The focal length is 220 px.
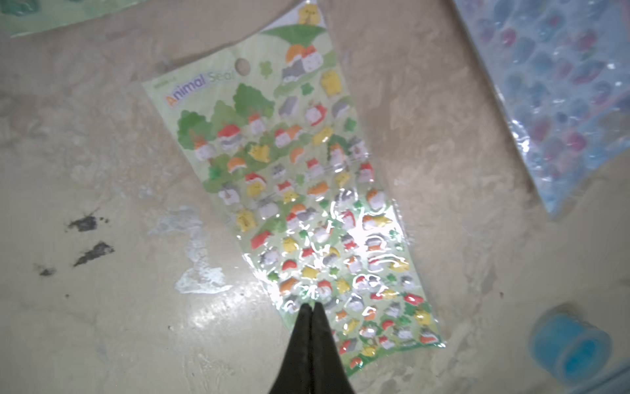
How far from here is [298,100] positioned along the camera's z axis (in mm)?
129

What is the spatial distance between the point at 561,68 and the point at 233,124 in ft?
0.675

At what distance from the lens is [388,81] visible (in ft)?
0.434

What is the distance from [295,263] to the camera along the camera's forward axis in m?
0.150

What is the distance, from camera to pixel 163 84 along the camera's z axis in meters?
0.120

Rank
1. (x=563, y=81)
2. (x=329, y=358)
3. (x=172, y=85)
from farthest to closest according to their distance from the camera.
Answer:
(x=563, y=81), (x=172, y=85), (x=329, y=358)

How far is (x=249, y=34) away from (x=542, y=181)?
21.0 cm

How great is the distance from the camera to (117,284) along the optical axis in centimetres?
13.9

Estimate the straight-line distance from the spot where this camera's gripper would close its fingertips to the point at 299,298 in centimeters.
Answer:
6.4

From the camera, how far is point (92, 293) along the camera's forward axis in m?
0.138

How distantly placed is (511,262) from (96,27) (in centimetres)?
29.8

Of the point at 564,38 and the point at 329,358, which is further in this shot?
the point at 564,38

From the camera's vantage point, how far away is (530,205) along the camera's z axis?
162 mm

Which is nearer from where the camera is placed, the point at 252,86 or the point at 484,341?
the point at 252,86

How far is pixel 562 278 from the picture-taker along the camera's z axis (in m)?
0.179

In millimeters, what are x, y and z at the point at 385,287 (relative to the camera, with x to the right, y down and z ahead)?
(54, 63, 162)

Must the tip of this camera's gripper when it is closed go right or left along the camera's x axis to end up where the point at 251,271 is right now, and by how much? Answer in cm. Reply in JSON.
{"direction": "left", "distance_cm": 4.0}

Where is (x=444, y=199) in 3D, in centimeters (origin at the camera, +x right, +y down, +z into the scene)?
(9.2, 0.3, 15.3)

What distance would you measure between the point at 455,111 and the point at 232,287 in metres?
0.180

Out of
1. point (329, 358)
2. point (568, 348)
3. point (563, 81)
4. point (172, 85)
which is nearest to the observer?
point (329, 358)

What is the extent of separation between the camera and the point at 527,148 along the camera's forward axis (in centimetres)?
14.5

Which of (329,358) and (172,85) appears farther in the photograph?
(172,85)

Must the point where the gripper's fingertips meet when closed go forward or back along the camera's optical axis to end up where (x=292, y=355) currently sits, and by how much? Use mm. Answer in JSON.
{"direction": "back", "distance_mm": 27}

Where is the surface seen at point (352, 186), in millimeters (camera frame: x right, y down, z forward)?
(27, -5, 143)

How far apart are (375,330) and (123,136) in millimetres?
204

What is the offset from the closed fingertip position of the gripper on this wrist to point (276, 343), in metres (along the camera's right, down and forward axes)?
(-0.025, 0.050, 0.066)

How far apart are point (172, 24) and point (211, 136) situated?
5.5 cm
